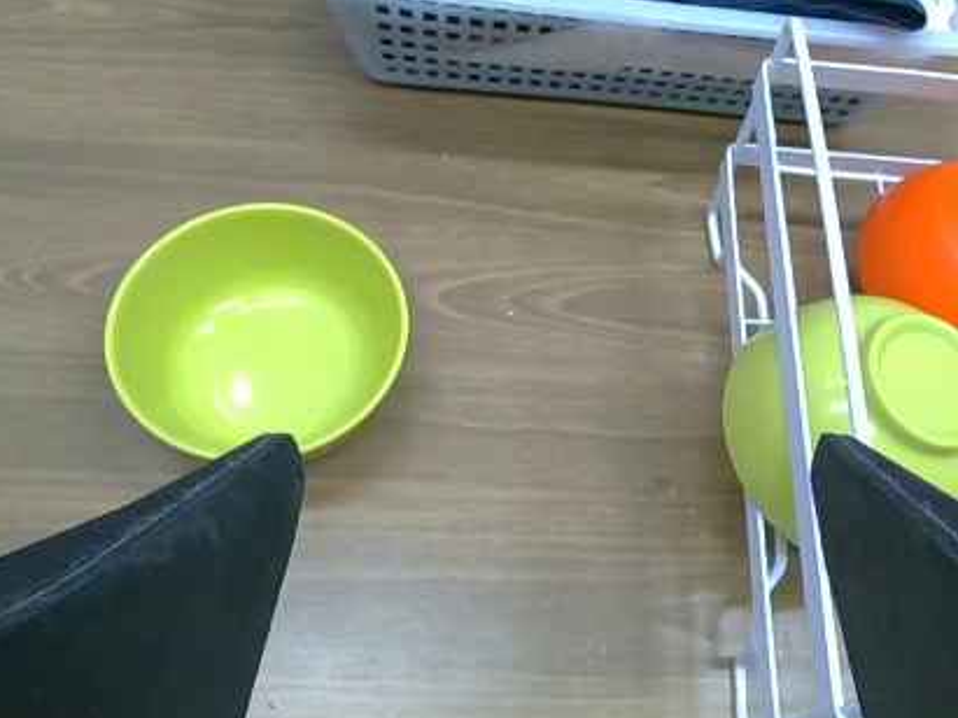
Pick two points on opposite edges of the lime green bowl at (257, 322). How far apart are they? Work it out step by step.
Real size ≈ 11.1 cm
Edge pixels: (105, 333), (406, 327)
Apparent size = √((406 − 105)² + (333 − 327)²) = 301 px
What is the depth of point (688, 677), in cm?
37.0
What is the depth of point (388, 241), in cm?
43.8
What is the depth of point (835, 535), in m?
0.140
